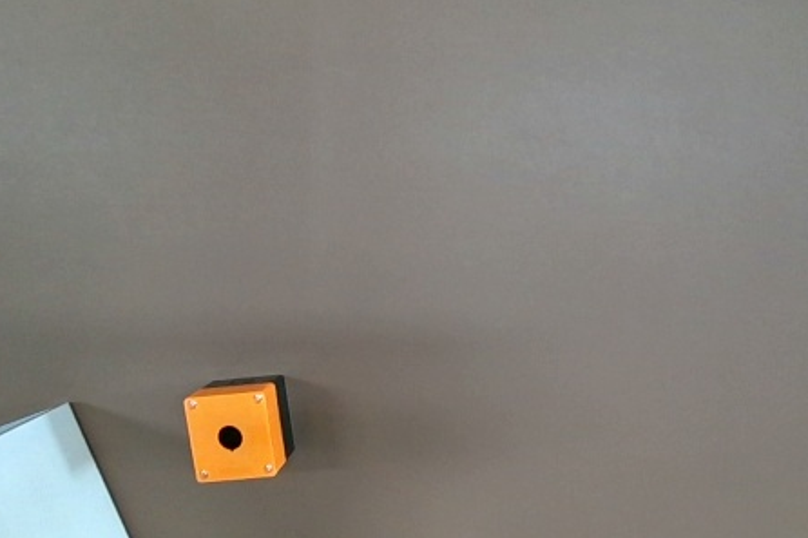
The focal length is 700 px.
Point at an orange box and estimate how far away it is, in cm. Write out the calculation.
Pixel: (238, 417)
Edges: (233, 381), (244, 478)
Size in pixels = √((244 - 233)² + (478 - 381)²) = 98 px
Physical size ≈ 8.6 cm
Depth = focal length · physical size / size in pixels = 700 · 8.6 / 98 = 61.4 cm
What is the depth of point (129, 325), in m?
0.66
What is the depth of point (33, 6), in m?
0.62
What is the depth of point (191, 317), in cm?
66.0
